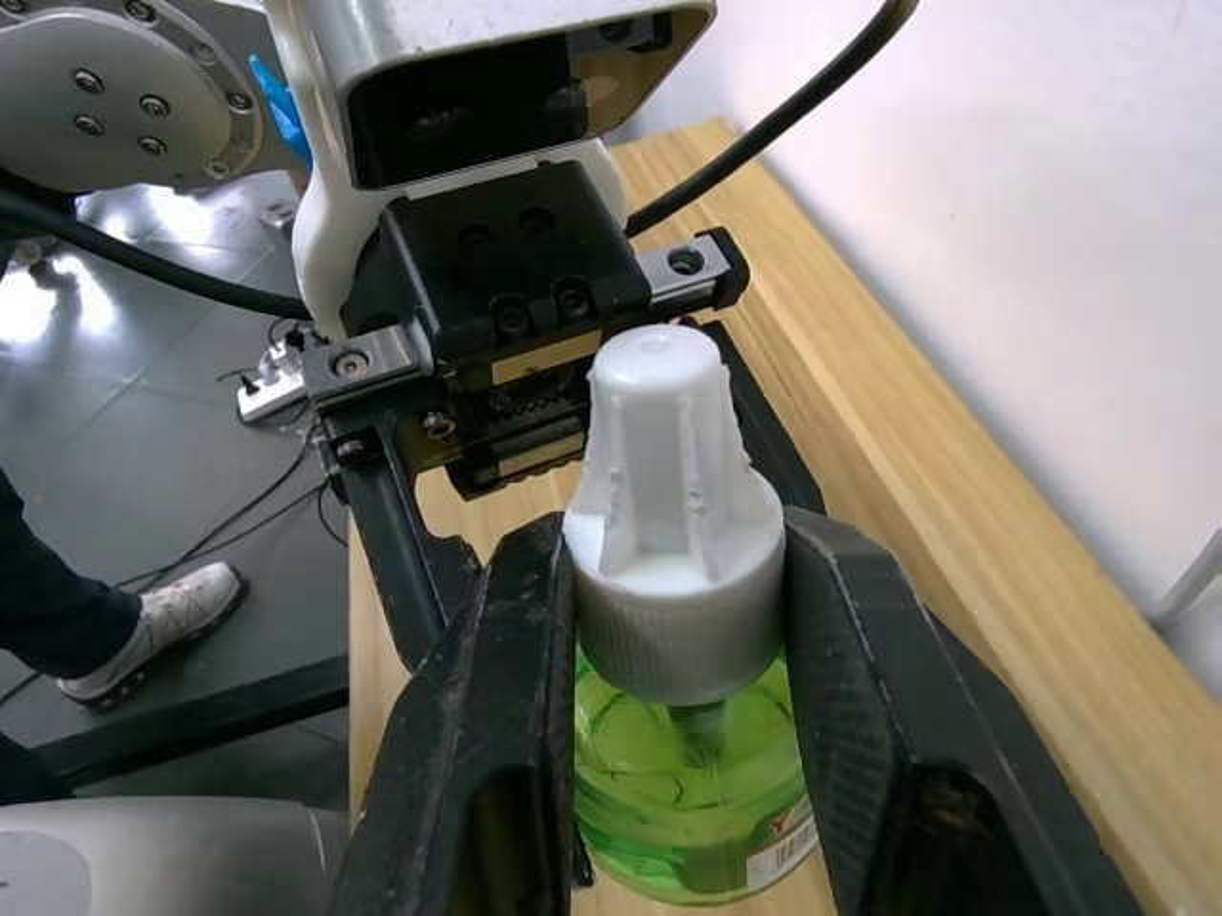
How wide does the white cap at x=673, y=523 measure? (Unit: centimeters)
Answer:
2.5 cm
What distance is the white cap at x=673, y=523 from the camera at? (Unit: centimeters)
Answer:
8.0 cm
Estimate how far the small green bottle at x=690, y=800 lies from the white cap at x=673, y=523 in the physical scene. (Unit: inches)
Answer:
1.6 in
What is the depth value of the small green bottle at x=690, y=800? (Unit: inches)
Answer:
3.8 in
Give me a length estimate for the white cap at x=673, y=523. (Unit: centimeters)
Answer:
4.4 cm
